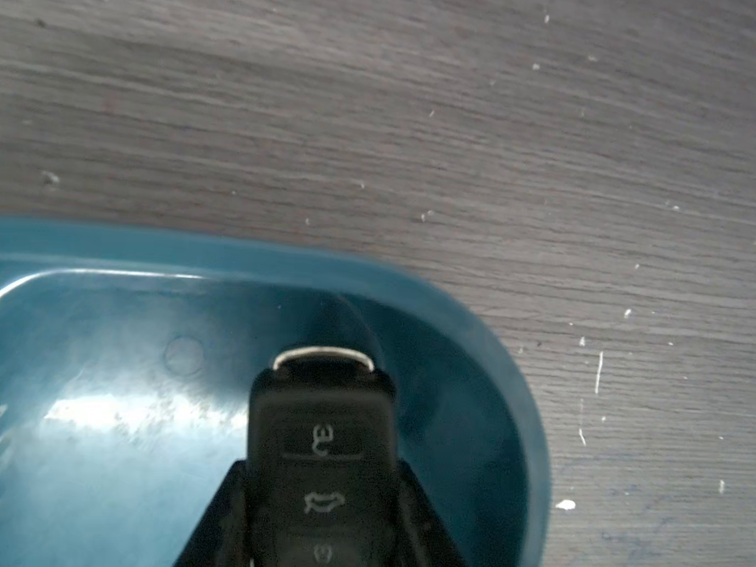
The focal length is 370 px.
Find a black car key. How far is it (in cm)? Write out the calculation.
Location: (323, 440)
Edge pixels: (246, 471), (397, 471)
Span in pixels = 397 − 246 = 151 px
Physical span ≈ 3.0 cm
Depth = focal length × physical span ÷ span in pixels = 370 × 3.0 ÷ 151 = 7.4 cm
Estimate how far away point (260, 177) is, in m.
0.113
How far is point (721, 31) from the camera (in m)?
0.127
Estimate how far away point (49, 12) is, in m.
0.098
